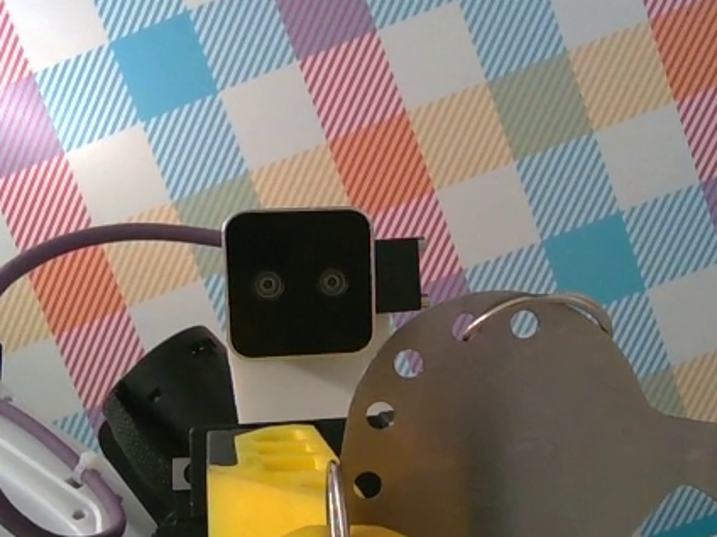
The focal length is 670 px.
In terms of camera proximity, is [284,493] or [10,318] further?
[10,318]

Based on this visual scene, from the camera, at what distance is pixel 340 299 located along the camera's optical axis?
0.191 m

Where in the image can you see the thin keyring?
(337, 492)

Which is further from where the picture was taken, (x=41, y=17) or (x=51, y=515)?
(x=41, y=17)

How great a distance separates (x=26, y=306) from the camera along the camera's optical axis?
2.316ft

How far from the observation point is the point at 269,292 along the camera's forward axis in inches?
7.45

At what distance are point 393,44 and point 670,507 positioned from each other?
1.912 feet

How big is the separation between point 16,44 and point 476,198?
1.669ft

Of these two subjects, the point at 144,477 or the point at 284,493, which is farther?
the point at 144,477

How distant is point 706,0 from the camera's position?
0.704 metres

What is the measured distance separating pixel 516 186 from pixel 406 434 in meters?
0.635

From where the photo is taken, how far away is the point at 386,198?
2.320 feet

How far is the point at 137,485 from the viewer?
27.2 centimetres

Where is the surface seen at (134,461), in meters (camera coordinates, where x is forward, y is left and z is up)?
(0.265, 0.092, -0.080)

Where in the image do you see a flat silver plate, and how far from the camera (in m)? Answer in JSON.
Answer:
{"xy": [562, 468], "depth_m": 0.103}

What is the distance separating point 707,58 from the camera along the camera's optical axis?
27.81 inches

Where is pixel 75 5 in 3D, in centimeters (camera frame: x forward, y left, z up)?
(69.7, 29.5, 27.3)

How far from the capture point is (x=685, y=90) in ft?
2.320
